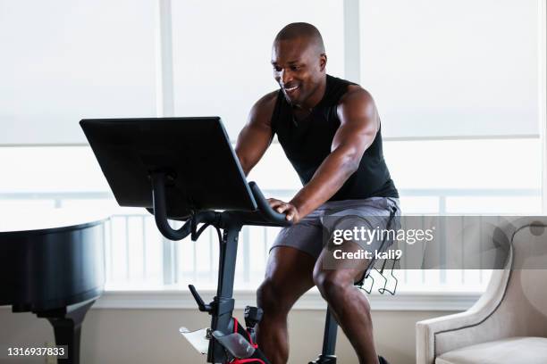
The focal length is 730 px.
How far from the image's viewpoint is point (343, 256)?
2426 mm

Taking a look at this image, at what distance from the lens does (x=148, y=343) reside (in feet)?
12.6

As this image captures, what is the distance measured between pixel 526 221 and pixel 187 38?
1957mm

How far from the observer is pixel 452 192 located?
5.27 metres

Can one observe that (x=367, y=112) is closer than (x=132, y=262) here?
Yes

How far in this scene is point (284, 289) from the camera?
101 inches

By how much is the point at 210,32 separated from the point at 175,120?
2.34m

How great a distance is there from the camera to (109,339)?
384 cm

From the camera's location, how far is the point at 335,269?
94.7 inches

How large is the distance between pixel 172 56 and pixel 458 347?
6.73 feet

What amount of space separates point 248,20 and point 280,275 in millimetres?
1788

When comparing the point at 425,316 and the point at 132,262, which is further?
the point at 132,262

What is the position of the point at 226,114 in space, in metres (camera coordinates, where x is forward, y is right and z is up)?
(3.93, -0.25, 0.36)

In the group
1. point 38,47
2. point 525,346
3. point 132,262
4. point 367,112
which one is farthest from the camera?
point 132,262

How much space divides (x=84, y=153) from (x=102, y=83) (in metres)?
7.14

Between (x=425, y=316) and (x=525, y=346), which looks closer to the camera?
(x=525, y=346)

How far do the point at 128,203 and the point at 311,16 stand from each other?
2.17 m

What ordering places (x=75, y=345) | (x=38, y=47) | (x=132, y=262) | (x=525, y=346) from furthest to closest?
1. (x=132, y=262)
2. (x=38, y=47)
3. (x=75, y=345)
4. (x=525, y=346)

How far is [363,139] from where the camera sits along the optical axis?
229cm

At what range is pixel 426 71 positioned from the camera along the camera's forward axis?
148 inches

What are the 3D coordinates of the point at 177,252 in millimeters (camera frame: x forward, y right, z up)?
(3936, -516, -382)

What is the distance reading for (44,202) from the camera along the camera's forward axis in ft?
28.5

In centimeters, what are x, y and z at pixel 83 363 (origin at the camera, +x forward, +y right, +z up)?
(386, -100, -96)
